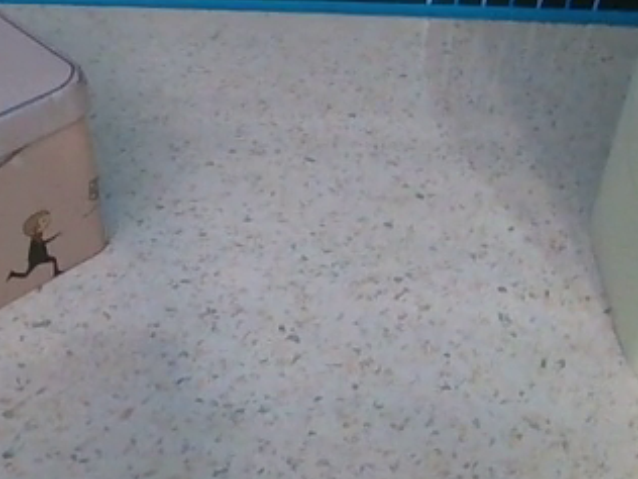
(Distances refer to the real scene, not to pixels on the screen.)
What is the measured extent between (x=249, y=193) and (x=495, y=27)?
0.739ft

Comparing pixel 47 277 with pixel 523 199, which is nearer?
pixel 47 277

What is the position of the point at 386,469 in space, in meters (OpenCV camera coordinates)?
(0.022, 0.078, 0.270)

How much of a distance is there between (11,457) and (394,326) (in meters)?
0.152

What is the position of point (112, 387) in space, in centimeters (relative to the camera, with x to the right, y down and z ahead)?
(-7.7, 5.5, 28.9)

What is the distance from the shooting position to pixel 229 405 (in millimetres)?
286

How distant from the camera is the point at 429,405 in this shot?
29.1 centimetres

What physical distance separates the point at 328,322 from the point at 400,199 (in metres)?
0.086

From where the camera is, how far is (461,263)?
34.7cm

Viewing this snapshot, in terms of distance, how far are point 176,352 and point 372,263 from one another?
94 mm

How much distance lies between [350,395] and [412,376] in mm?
25

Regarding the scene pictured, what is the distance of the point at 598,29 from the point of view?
51.1cm

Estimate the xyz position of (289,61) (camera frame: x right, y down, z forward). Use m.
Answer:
(-0.018, -0.106, 0.473)

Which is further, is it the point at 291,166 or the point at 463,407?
the point at 291,166

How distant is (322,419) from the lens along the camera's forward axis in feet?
0.930

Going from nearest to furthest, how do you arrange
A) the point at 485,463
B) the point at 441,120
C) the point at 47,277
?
1. the point at 485,463
2. the point at 47,277
3. the point at 441,120

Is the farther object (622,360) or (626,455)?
(622,360)

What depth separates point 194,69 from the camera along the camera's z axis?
0.462 m

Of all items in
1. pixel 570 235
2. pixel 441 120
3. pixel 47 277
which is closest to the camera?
pixel 47 277

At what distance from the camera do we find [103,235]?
1.110ft

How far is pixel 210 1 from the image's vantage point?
21.51 inches

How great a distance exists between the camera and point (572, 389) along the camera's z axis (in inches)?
11.79

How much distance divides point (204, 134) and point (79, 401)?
17.6 cm
